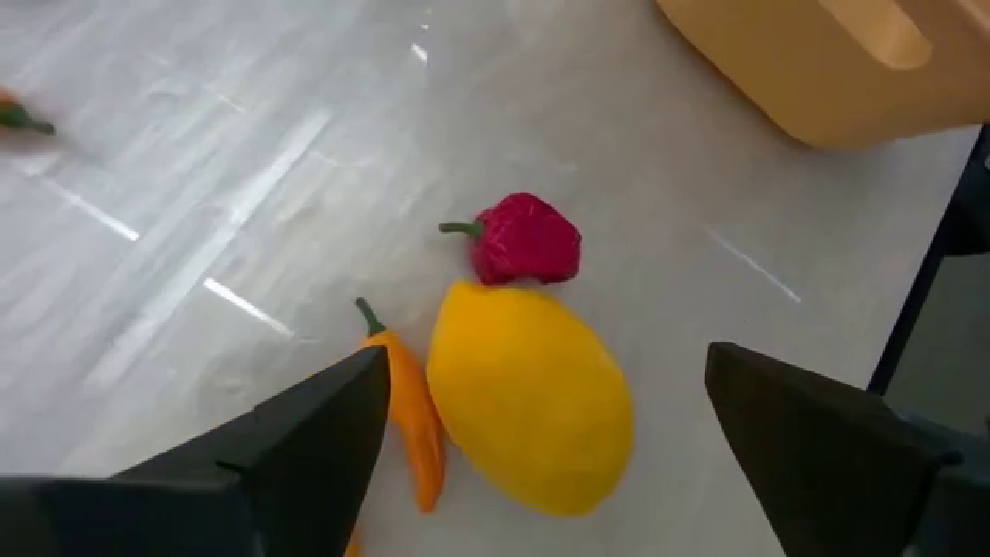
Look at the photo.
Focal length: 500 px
Input: Based on this camera view, which vertical direction (up or down) moves the gripper away from the slim orange pepper at <413, 415>?
Output: up
Input: In the frame, is the slim orange pepper at <413, 415> right or left of the jaws?
Output: left
Input: What is the camera-frame offset (left/right, up/down, forward/back) of the slim orange pepper at <413, 415> relative to the yellow rounded fruit at <523, 373>? Give it in mm.
Output: left: 30, down: 15, forward: 21
